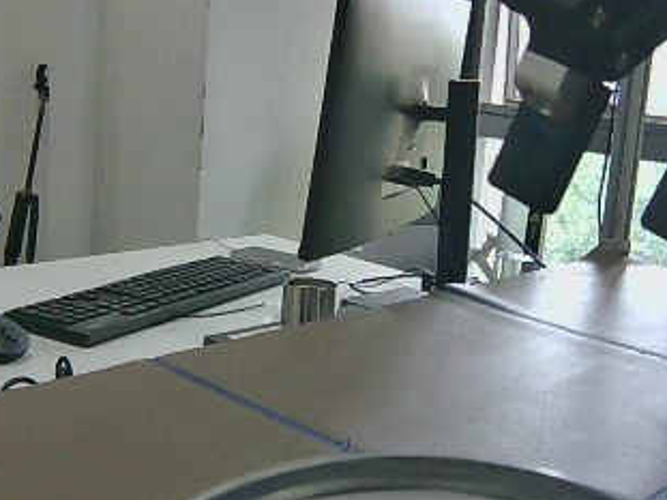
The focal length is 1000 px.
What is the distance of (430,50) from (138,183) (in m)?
1.49

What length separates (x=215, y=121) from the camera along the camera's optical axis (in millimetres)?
2513

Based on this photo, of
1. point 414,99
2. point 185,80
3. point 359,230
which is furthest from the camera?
point 185,80

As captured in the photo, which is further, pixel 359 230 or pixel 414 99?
pixel 414 99

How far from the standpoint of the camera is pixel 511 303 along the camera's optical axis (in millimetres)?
1102

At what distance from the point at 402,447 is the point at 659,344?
0.41 metres

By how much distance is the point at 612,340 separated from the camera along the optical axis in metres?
1.00

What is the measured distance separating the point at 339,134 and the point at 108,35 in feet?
5.78

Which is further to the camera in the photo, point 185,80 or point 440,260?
point 185,80

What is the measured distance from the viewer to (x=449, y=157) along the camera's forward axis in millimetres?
1284

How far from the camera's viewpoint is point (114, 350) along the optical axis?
45.92 inches

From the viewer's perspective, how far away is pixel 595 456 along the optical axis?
703mm

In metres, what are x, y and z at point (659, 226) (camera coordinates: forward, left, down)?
(0.385, -0.126, -0.009)

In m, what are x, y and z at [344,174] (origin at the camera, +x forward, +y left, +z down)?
(1.123, -0.012, -0.085)

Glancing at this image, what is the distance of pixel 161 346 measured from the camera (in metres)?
1.19

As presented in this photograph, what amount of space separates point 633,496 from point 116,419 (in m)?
0.35

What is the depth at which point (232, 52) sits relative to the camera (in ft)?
8.26

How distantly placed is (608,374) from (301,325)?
0.951 feet

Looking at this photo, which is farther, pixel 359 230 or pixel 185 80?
pixel 185 80

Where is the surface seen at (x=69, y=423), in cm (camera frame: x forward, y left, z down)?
(68.9, 18.0, 11.9)

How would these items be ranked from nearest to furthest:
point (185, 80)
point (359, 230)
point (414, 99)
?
point (359, 230), point (414, 99), point (185, 80)

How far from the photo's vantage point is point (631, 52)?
0.971 feet

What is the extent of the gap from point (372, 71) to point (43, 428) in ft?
2.00
